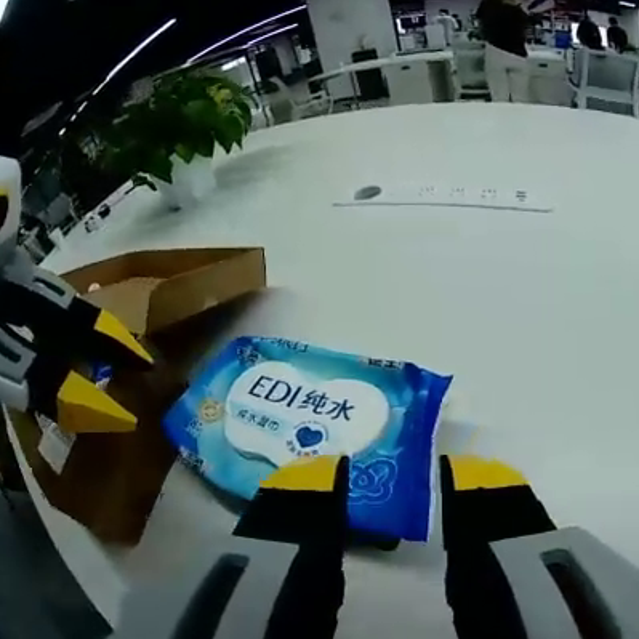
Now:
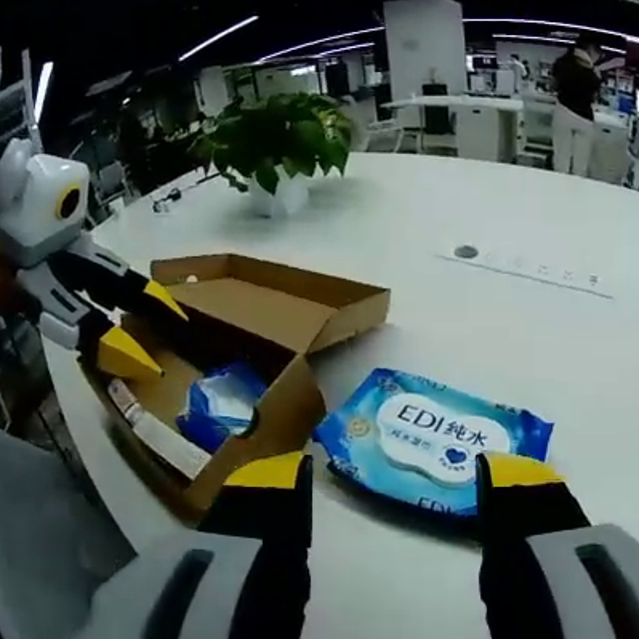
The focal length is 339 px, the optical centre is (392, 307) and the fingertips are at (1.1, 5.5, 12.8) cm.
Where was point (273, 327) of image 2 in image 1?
[132, 314]
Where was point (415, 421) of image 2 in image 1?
[267, 396]
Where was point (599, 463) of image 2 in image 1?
[526, 415]
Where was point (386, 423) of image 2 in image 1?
[235, 402]
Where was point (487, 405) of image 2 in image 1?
[357, 363]
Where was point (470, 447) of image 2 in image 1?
[328, 423]
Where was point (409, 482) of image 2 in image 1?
[252, 474]
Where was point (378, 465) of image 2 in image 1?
[226, 455]
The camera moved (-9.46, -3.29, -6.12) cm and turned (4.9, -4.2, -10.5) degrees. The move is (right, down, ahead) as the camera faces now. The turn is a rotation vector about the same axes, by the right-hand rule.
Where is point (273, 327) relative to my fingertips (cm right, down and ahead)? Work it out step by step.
Match in image 1: (132, 314)
Lens distortion: too large to triangulate
Estimated depth ≈ 31.6 cm
Right of the camera ≈ -11.6 cm
Down from the camera ≈ 1.9 cm
From the fingertips = (right, down, depth) − fingertips = (-11.6, 1.9, 31.6) − (1.1, 5.5, 12.8) = (-12.7, -3.6, 18.8) cm
Between the fingers? no
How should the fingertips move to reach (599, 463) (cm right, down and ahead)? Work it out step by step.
Match in image 1: (526, 415)
Lens distortion: too large to triangulate
Estimated depth ≈ 24.3 cm
Right of the camera ≈ 19.0 cm
Down from the camera ≈ 14.3 cm
From the fingertips = (right, down, depth) − fingertips = (19.0, 14.3, 24.3) − (1.1, 5.5, 12.8) = (17.9, 8.8, 11.5) cm
Between the fingers? no
